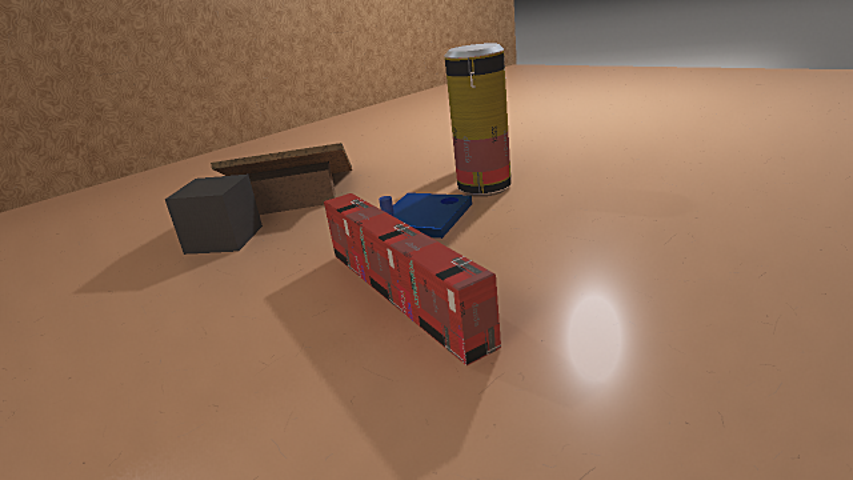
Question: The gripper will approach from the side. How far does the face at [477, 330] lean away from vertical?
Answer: 0 degrees.

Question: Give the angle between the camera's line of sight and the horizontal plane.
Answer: 25 degrees.

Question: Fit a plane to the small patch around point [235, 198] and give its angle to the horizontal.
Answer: 90 degrees.

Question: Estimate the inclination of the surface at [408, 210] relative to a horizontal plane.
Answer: 0 degrees.

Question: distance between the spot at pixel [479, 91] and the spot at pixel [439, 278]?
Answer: 9 inches.

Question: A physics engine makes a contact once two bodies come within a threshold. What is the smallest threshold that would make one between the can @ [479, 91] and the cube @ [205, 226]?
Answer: 8 inches.

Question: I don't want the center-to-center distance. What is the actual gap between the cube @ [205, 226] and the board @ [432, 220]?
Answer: 5 inches.

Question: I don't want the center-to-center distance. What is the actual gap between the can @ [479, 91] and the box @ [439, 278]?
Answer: 5 inches.

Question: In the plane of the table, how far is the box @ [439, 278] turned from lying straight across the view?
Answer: 58 degrees.

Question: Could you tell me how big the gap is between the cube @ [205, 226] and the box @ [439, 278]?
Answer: 4 inches.

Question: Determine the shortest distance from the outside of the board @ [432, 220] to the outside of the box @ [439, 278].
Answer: 1 inch.

